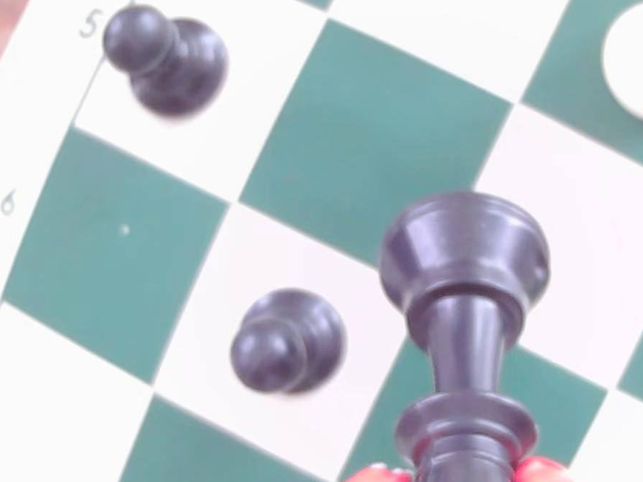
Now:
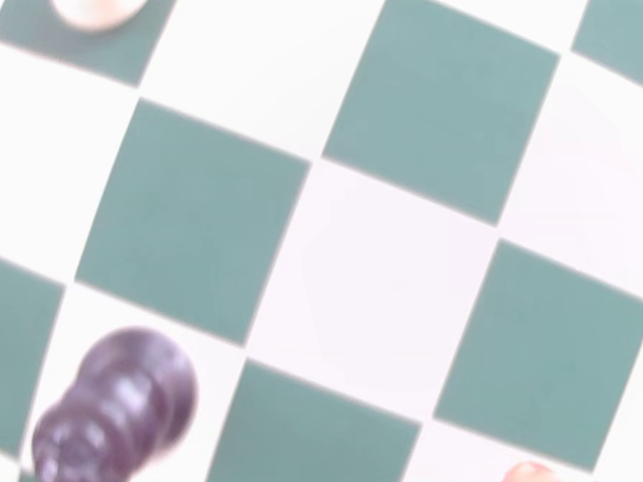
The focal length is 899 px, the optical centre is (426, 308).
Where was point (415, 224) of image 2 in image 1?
out of view
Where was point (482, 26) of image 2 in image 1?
out of view
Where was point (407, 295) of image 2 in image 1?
out of view
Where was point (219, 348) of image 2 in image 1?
out of view
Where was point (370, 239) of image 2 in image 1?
out of view
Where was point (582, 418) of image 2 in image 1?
out of view
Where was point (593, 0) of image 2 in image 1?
out of view
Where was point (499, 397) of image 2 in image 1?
out of view
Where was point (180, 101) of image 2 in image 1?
out of view
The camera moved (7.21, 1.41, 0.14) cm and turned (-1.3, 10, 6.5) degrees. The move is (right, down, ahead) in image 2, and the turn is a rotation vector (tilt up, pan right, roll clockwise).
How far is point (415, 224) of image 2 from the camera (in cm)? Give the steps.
In image 1: out of view, so can't triangulate
Estimated depth ≈ 16.6 cm
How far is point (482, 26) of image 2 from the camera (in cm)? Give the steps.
In image 1: out of view, so can't triangulate
Estimated depth ≈ 16.4 cm
